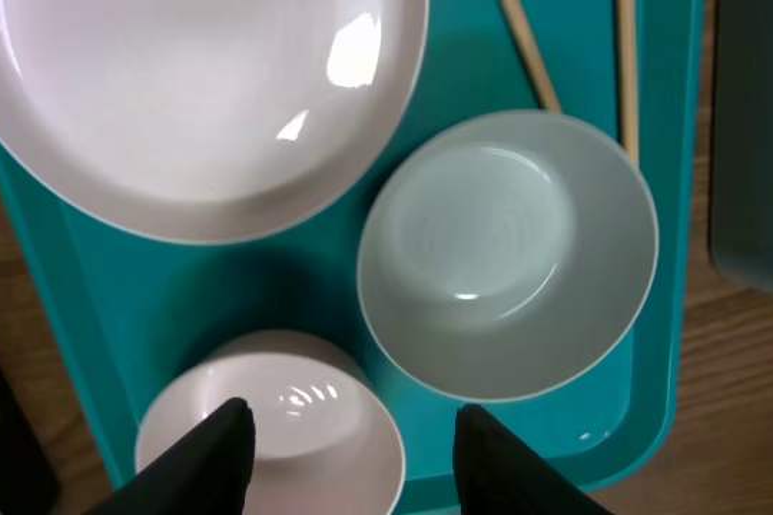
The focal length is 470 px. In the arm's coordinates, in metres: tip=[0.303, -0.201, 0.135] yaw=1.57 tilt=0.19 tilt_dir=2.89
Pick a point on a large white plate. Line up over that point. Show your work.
Large white plate: pixel (185, 100)
Where the gripper would land: (341, 250)
Gap right in the picture ≈ -0.068 m
Gap up in the picture ≈ 0.069 m
Picture right, in the arm's axes = (cos(yaw), sin(yaw)) = (cos(1.57), sin(1.57)) = (0.001, 1.000)
Picture up, in the arm's axes = (-sin(yaw), cos(yaw)) = (-1.000, 0.001)
Move = gap right × picture right + gap up × picture up = -0.068 × (0.001, 1.000) + 0.069 × (-1.000, 0.001) = (-0.069, -0.068) m
Goal = tip + move = (0.303, -0.201) + (-0.069, -0.068) = (0.234, -0.269) m
Distance to move = √((-0.069)² + (-0.068)²) = 0.097 m
Lined up before moving (within 0.02 m)? 0.097 ≥ 0.02, so no
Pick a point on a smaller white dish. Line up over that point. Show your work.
Smaller white dish: pixel (272, 431)
Where the gripper would land: (341, 250)
Gap right in the picture ≈ -0.037 m
Gap up in the picture ≈ -0.100 m
Picture right, in the arm's axes = (cos(yaw), sin(yaw)) = (cos(1.57), sin(1.57)) = (0.001, 1.000)
Picture up, in the arm's axes = (-sin(yaw), cos(yaw)) = (-1.000, 0.001)
Move = gap right × picture right + gap up × picture up = -0.037 × (0.001, 1.000) + (-0.100) × (-1.000, 0.001) = (0.100, -0.037) m
Goal = tip + move = (0.303, -0.201) + (0.100, -0.037) = (0.403, -0.238) m
Distance to move = √(0.100² + (-0.037)²) = 0.107 m
Lined up before moving (within 0.02 m)? 0.107 ≥ 0.02, so no
